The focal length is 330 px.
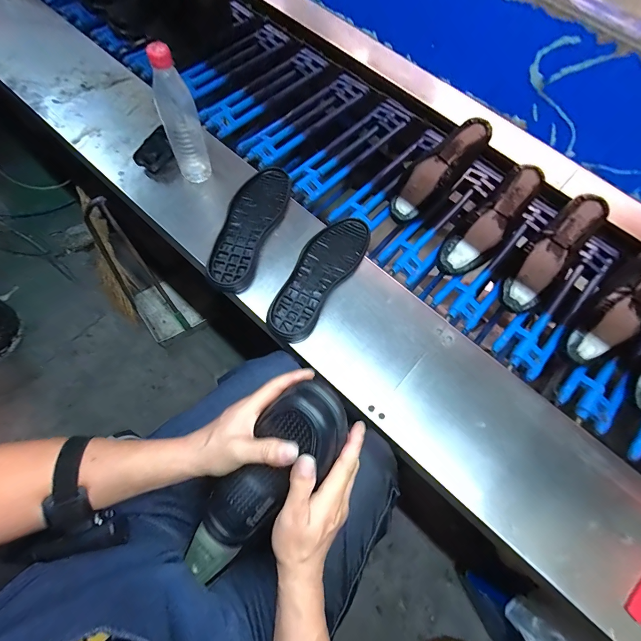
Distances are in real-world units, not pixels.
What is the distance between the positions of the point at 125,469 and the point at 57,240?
152.5 centimetres

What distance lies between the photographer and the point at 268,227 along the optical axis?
2.063 ft

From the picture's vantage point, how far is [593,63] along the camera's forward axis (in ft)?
0.789

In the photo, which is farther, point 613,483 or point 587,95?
point 613,483

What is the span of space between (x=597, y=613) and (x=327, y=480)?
0.473 meters

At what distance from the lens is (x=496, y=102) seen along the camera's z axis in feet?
0.967

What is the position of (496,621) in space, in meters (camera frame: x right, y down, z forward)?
(0.542, 0.925, 0.993)

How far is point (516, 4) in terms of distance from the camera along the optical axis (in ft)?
0.805

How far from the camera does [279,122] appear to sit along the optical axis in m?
0.820

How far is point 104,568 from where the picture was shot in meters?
0.256

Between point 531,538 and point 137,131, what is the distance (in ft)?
3.438

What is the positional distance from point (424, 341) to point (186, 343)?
995mm

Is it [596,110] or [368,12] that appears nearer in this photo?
[596,110]

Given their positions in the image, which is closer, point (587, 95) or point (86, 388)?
point (587, 95)

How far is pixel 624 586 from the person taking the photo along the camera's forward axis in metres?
0.468

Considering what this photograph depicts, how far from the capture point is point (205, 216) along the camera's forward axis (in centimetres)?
69.8

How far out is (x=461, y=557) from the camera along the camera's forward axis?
42.12 inches

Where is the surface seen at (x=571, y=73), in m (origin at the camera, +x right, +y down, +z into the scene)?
(0.188, -0.185, 0.251)

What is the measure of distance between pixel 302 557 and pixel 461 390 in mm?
384

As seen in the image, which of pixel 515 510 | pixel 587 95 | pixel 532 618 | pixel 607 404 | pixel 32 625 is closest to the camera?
pixel 32 625

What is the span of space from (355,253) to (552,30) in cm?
41.1

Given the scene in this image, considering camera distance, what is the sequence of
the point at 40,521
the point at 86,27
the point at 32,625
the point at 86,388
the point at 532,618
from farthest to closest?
1. the point at 86,388
2. the point at 86,27
3. the point at 532,618
4. the point at 40,521
5. the point at 32,625

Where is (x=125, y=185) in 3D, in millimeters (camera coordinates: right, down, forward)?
(-396, -273, 658)
